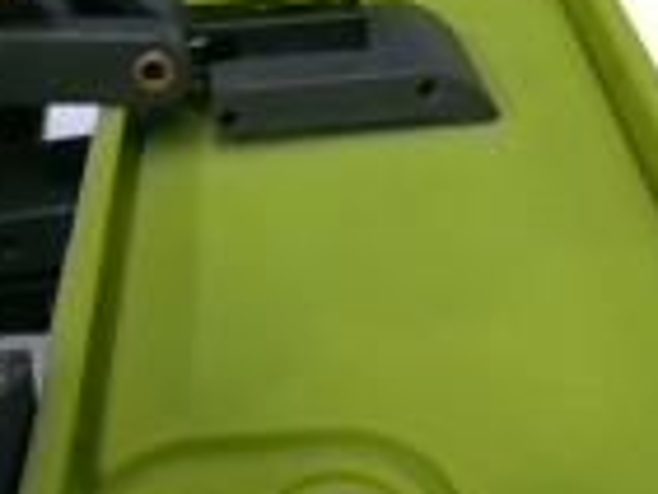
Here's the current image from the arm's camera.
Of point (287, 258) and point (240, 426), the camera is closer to point (240, 426).
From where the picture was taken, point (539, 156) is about 13.8 centimetres away.
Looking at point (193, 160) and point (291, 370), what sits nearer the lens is point (291, 370).
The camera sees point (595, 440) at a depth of 9.4 centimetres.
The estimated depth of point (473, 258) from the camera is 11.7 centimetres.
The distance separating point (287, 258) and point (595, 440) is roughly 4.2 centimetres.
